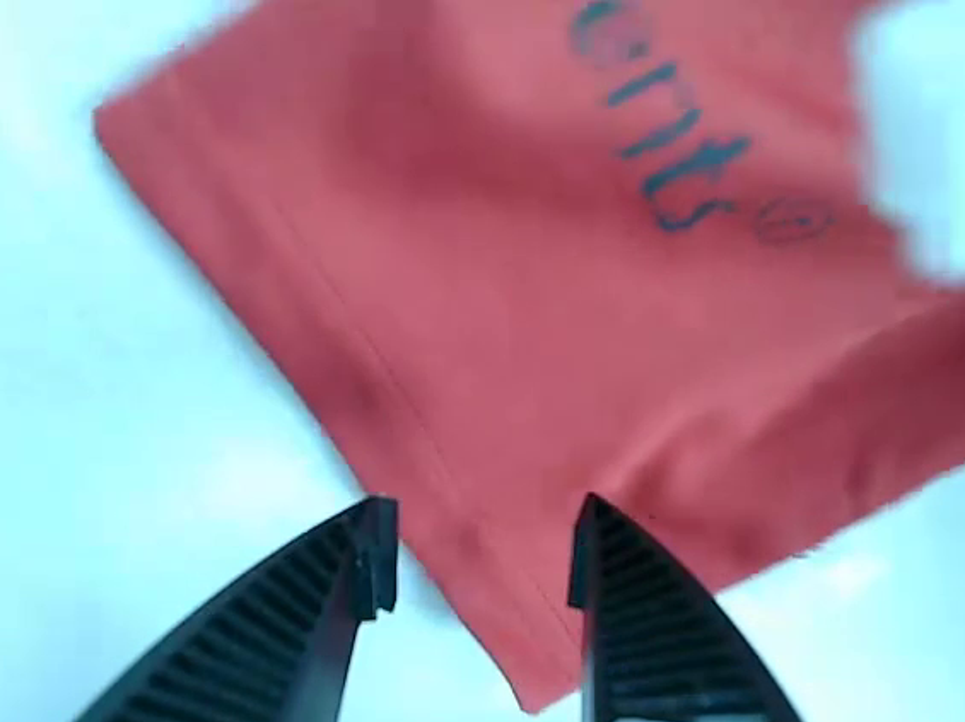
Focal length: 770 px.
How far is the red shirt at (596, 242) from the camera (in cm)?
14.8
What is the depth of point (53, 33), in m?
0.13
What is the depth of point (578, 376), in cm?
16.7
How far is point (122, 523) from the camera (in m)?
0.17
